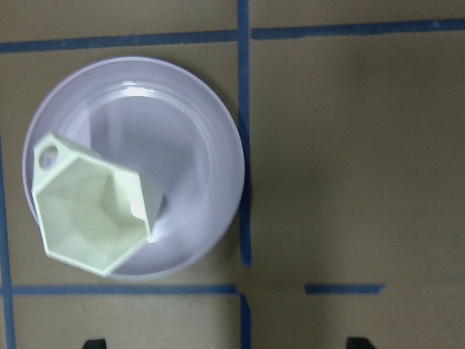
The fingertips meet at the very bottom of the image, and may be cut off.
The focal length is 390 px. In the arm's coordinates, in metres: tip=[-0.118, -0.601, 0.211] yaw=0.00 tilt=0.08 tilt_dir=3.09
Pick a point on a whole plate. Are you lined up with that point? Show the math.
Whole plate: at (140, 111)
Spot straight below the gripper: (229, 240)
Offset right in the picture ≈ -0.081 m
Offset up in the picture ≈ 0.123 m
Picture right, in the arm's axes = (cos(yaw), sin(yaw)) = (cos(0.00), sin(0.00)) = (1.000, 0.000)
Picture up, in the arm's axes = (-sin(yaw), cos(yaw)) = (0.000, 1.000)
Move = offset right × picture right + offset up × picture up = -0.081 × (1.000, 0.000) + 0.123 × (0.000, 1.000) = (-0.081, 0.123) m
Target = tip + move = (-0.118, -0.601) + (-0.081, 0.123) = (-0.199, -0.478) m
Distance to move = √((-0.081)² + 0.123²) = 0.147 m
Lined up (within 0.02 m)? 0.147 ≥ 0.02, so no
